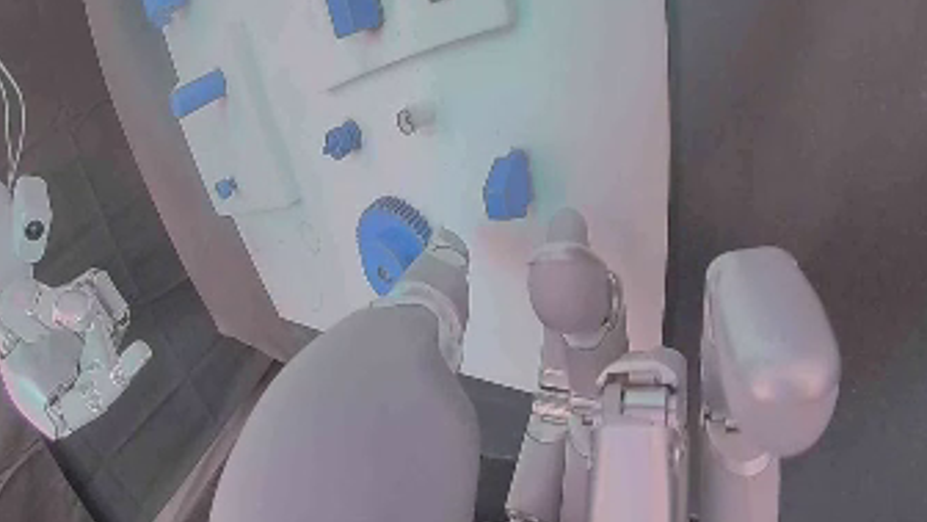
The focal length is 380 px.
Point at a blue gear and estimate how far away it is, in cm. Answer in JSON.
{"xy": [393, 233], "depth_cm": 19.5}
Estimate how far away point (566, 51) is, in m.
0.117
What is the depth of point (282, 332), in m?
0.412
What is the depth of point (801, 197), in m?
0.105
